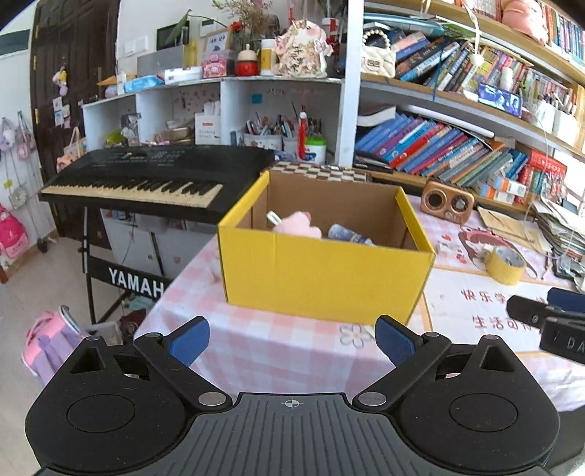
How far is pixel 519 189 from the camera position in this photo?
2.145 feet

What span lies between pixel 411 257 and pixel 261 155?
2.003ft

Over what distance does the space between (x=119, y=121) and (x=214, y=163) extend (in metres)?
0.904

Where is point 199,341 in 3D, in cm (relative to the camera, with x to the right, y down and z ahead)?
(-4.5, 4.3, 12.1)

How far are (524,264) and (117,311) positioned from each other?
65.46 inches

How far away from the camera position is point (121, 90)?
0.822 meters

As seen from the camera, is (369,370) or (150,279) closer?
(369,370)

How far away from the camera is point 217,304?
34.8 cm

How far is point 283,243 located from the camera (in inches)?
11.12

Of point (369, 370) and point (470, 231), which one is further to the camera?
point (470, 231)

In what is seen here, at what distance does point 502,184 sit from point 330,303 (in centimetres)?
76.0

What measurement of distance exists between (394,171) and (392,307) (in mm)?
617

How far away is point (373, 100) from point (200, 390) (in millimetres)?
1030

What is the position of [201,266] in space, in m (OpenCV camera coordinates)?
(-0.144, 0.021, 0.411)

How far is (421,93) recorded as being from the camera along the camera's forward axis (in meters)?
0.648

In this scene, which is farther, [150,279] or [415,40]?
[150,279]

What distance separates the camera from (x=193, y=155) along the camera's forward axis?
772 millimetres

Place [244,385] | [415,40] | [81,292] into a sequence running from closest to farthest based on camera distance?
[244,385], [415,40], [81,292]

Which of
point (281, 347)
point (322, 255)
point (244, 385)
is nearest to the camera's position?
point (322, 255)

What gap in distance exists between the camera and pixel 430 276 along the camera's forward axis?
42.0cm

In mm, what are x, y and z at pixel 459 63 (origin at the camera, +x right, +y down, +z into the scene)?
(503, -572, 563)

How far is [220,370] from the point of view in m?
0.380

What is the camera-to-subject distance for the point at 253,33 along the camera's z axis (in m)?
0.697
